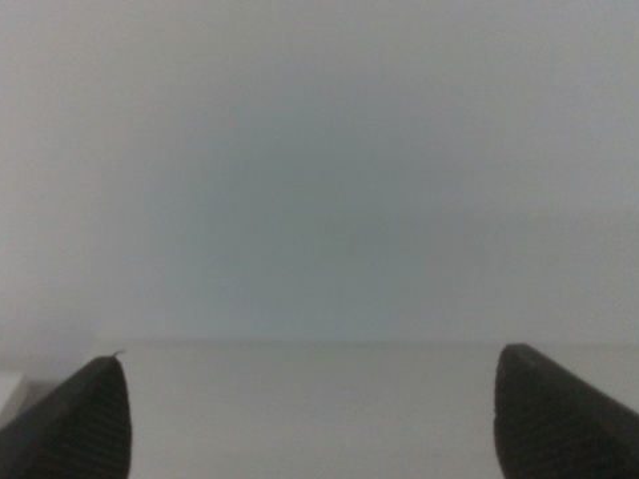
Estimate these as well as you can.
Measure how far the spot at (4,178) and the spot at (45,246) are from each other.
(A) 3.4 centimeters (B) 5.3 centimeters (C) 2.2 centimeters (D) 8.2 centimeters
(D) 8.2 centimeters
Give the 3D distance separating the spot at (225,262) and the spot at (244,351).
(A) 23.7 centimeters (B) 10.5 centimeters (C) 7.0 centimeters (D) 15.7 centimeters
(B) 10.5 centimeters
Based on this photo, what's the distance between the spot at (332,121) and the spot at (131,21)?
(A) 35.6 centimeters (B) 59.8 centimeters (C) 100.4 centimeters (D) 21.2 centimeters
(D) 21.2 centimeters
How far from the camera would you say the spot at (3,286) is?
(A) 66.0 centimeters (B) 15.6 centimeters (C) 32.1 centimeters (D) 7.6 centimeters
(A) 66.0 centimeters
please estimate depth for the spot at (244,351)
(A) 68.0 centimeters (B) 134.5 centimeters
(A) 68.0 centimeters
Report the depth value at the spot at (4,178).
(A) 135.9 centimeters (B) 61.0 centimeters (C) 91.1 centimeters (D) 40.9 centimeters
(B) 61.0 centimeters
